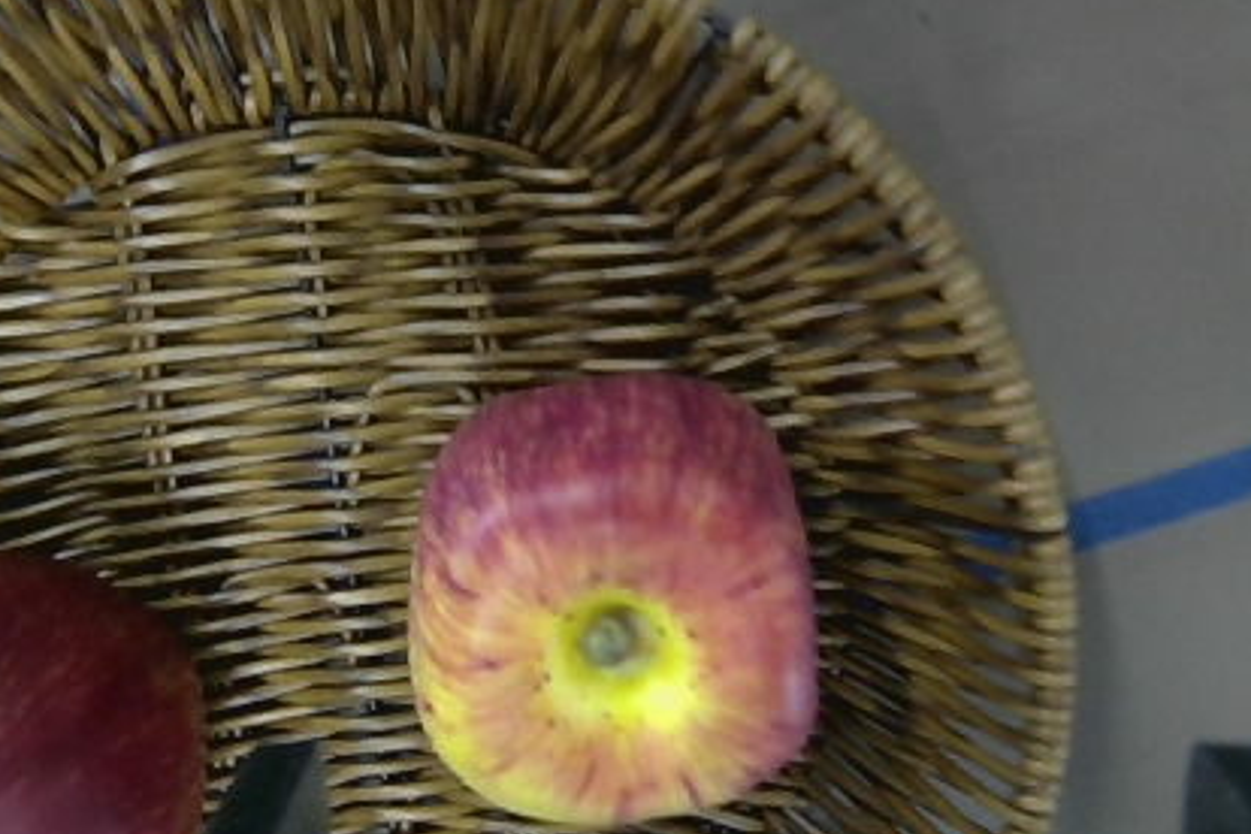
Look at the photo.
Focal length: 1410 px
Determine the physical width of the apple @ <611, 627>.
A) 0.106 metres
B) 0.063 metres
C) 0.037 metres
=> B)
